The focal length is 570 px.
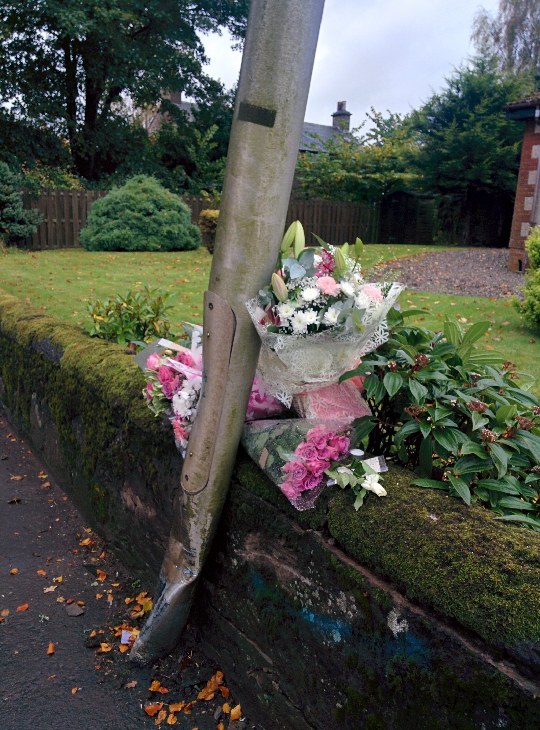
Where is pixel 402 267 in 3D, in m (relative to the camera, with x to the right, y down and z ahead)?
(3.10, -2.29, 13.38)

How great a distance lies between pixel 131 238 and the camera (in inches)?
629

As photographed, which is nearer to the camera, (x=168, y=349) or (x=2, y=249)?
(x=168, y=349)

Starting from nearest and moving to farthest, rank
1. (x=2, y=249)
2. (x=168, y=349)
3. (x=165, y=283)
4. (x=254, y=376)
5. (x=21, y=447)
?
(x=254, y=376), (x=168, y=349), (x=21, y=447), (x=165, y=283), (x=2, y=249)

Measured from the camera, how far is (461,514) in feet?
5.77

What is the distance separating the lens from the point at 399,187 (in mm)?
24359

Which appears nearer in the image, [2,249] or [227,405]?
[227,405]

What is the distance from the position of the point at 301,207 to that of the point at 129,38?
10180 mm

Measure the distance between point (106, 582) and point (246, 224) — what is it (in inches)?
93.0

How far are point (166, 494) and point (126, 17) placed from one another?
2220 cm

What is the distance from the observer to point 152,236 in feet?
53.2

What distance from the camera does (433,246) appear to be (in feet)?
70.6

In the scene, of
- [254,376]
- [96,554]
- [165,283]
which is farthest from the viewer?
[165,283]

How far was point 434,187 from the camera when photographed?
2253 cm

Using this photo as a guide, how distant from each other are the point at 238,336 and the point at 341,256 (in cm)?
49

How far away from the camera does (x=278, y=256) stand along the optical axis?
7.39 ft

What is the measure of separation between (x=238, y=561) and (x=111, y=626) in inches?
42.5

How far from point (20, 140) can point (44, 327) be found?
21.0 metres

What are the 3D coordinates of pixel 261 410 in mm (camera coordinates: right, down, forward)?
(-39, 202, 2533)

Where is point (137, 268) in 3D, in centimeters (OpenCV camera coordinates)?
(-300, -218, 1288)

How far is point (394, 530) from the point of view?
5.78 ft

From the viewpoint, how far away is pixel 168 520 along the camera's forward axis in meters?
2.83
